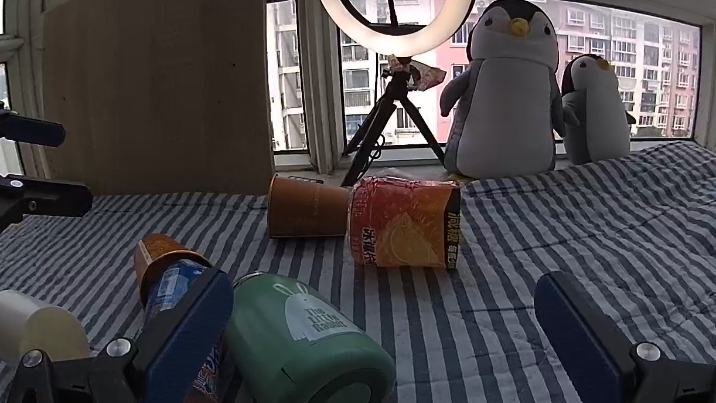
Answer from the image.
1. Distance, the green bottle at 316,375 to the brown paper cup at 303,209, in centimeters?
About 23.6 cm apart.
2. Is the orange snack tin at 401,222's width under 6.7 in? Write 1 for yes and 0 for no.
1
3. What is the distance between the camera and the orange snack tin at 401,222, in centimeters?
I'd estimate 29.9 cm.
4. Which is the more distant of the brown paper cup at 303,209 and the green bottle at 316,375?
It would be the brown paper cup.
